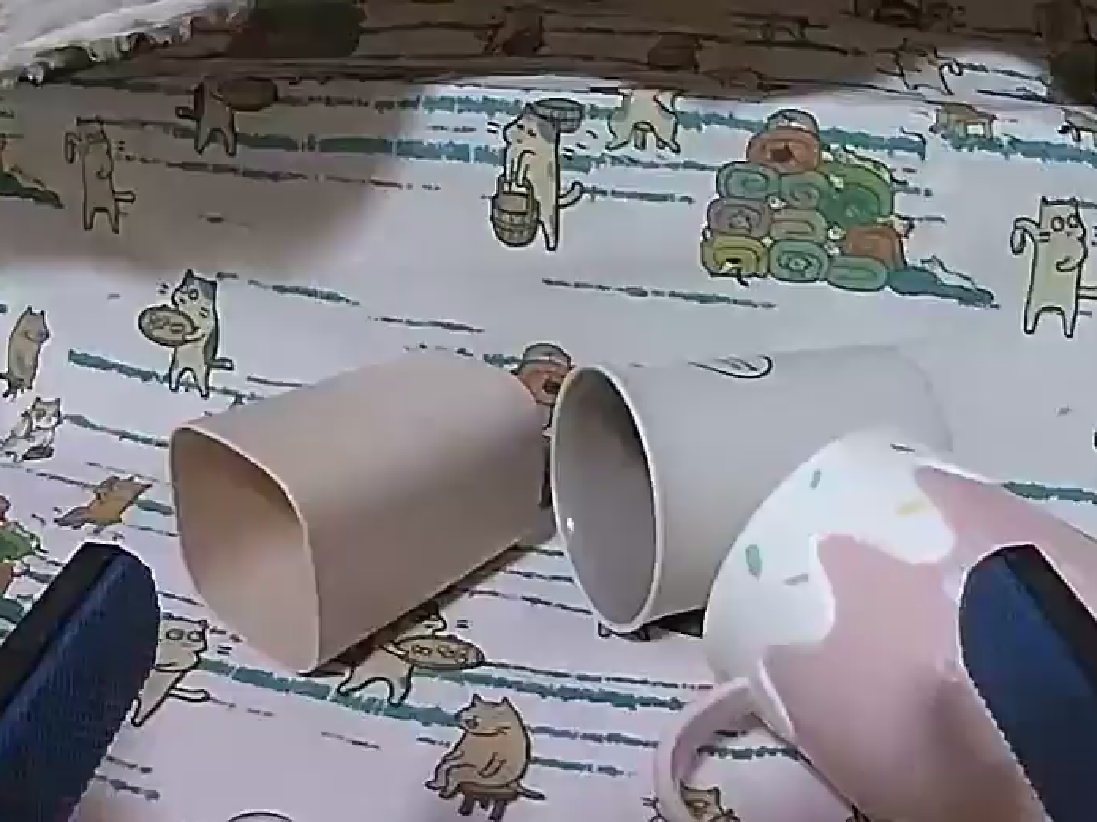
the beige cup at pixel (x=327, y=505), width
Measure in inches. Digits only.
3.0
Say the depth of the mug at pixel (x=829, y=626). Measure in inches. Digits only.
7.5
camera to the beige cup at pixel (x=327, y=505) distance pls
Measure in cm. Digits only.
24.7
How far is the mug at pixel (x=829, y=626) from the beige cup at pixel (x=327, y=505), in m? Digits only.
0.131
